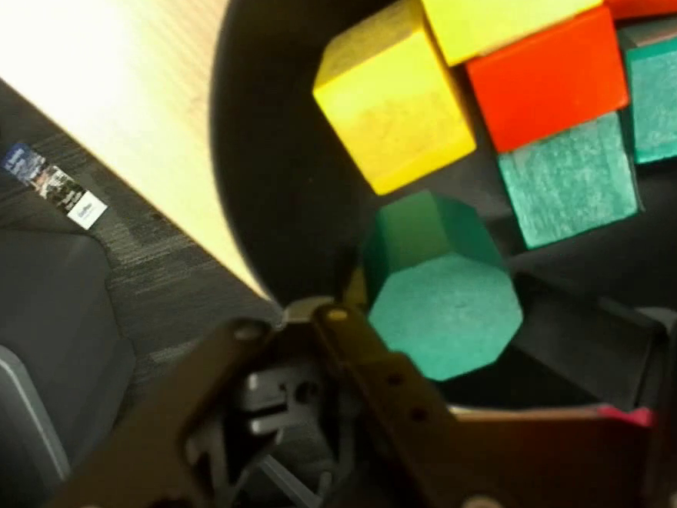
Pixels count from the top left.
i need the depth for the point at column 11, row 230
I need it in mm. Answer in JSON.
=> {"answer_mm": 1241}
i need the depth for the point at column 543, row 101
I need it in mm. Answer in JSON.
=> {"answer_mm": 146}
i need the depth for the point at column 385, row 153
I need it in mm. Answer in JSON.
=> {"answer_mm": 152}
